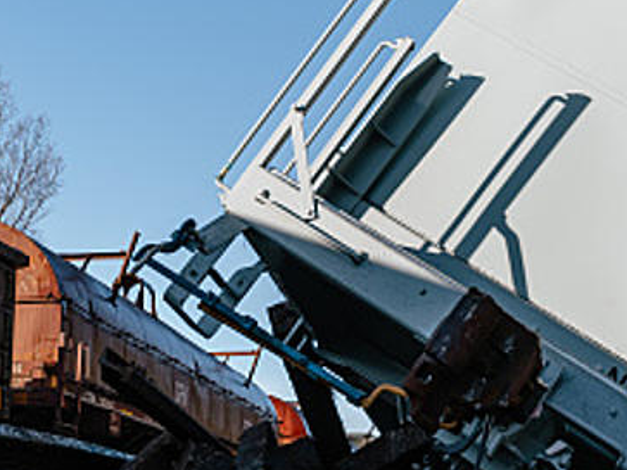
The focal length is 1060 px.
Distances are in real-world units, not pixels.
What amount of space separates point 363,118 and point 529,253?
4.28 ft

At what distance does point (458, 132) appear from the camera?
6583 mm

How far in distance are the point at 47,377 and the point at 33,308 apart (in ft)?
3.02

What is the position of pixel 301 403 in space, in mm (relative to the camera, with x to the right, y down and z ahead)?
(-91, 1225, 7683)

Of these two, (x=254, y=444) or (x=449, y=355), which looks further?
(x=254, y=444)

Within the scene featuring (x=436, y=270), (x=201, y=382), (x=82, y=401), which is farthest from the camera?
(x=201, y=382)

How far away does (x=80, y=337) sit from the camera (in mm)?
13057

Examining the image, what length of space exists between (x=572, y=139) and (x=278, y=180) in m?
1.78

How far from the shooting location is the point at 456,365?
5239 millimetres

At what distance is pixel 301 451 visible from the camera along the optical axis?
6.62 meters

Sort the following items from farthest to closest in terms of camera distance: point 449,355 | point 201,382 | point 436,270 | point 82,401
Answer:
point 201,382, point 82,401, point 436,270, point 449,355

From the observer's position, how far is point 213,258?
6.50 m

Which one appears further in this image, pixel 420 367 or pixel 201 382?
pixel 201 382

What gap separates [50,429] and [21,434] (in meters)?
5.87

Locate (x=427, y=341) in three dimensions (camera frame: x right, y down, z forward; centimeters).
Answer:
(62, 58, 578)

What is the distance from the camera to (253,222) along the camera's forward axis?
6.37 m

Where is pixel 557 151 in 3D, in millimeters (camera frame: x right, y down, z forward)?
(1456, -499, 6451)

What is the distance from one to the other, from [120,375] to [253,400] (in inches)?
450

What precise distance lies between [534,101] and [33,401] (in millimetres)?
7987

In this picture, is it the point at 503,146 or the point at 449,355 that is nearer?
the point at 449,355

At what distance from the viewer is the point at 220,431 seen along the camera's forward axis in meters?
16.5

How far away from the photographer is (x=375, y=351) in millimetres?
7132

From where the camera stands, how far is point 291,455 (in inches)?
261
